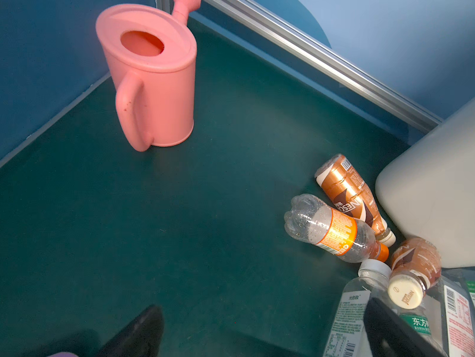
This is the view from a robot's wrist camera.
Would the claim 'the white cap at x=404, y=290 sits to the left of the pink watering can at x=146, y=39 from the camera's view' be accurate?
no
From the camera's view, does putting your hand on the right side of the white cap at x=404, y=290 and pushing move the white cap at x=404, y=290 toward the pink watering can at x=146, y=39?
yes
